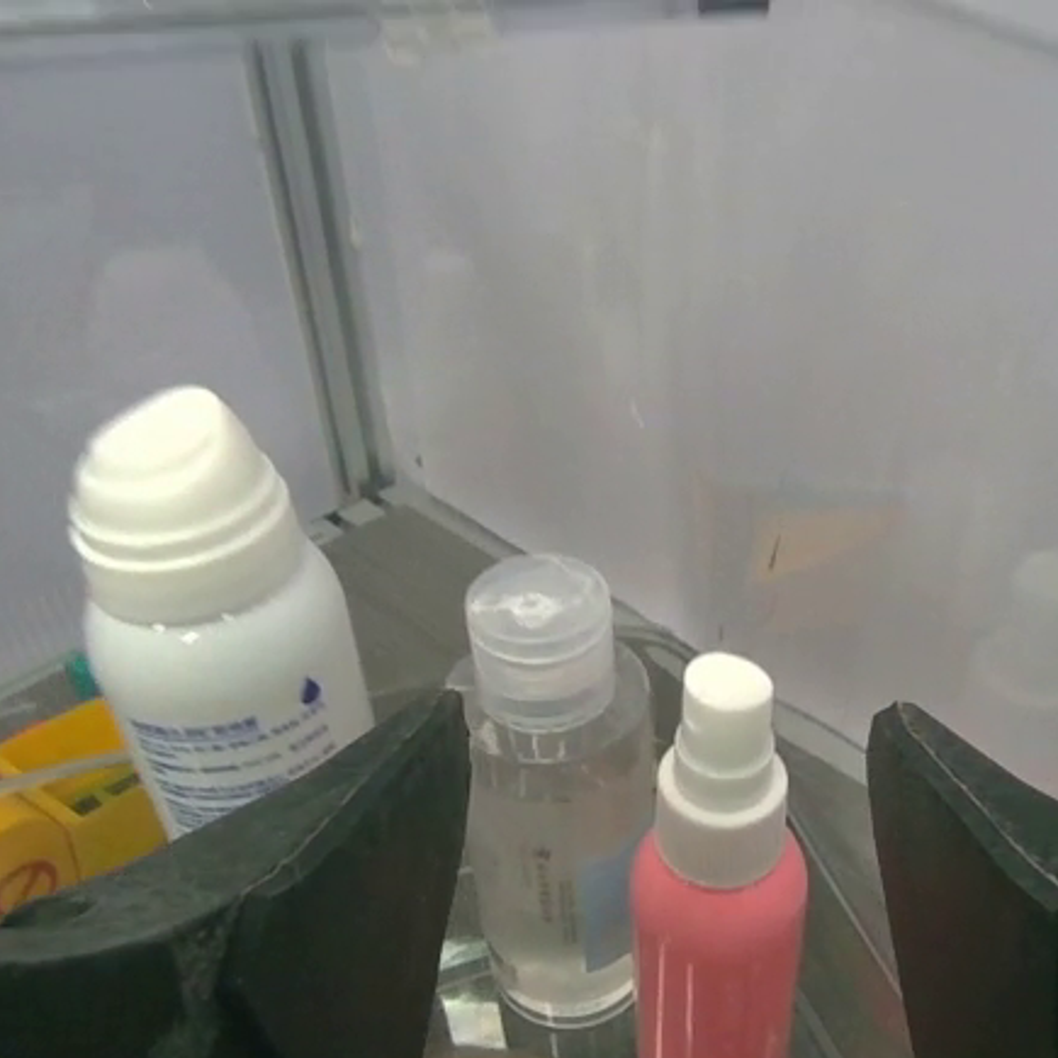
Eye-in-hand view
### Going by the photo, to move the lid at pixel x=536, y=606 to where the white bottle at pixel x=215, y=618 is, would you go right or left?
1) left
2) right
1)

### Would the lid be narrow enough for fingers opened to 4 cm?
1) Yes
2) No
1)

